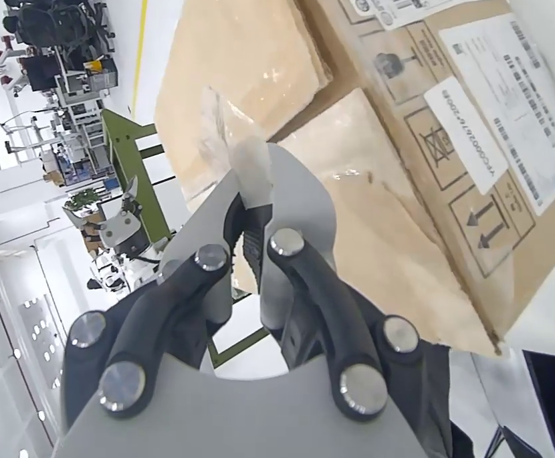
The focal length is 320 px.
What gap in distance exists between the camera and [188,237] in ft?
0.310

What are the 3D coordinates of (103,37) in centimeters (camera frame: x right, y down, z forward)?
(-205.8, -219.4, 319.8)

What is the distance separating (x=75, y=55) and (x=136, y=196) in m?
3.819

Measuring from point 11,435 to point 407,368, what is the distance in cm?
771.8

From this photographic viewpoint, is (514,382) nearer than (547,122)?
No

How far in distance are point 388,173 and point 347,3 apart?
0.077 metres

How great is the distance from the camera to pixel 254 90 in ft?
0.553

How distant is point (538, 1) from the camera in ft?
0.562

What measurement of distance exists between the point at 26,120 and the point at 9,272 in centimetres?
311.9

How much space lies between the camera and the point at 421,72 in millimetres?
138

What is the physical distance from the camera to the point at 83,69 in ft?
11.439

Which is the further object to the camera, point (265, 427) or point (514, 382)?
point (514, 382)

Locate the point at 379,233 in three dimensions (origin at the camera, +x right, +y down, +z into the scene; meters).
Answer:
(0.048, 0.002, 0.158)

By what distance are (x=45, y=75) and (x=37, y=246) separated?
12.676 feet

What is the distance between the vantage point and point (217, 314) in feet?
0.294

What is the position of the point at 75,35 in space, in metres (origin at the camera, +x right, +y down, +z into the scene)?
(-2.240, -2.085, 2.968)

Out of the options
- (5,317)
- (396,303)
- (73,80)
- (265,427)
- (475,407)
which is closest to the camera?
(265,427)

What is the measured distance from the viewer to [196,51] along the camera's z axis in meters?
0.203

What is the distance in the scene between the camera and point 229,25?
15.9 centimetres

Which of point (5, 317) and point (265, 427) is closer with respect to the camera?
point (265, 427)

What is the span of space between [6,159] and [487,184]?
734.3 cm

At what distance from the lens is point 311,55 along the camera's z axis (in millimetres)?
127

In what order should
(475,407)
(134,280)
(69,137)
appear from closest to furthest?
(134,280) → (475,407) → (69,137)
